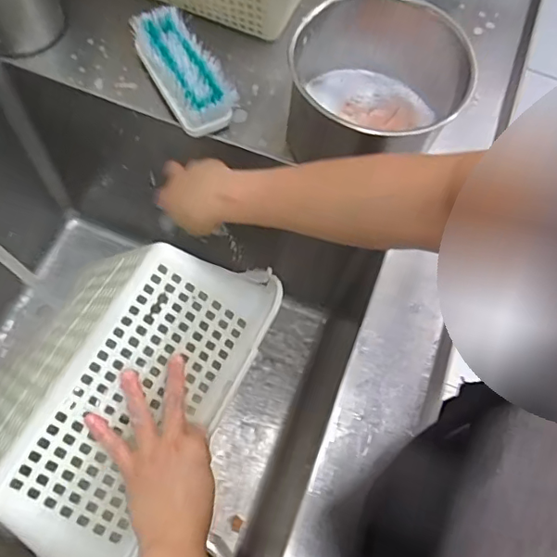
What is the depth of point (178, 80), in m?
0.564
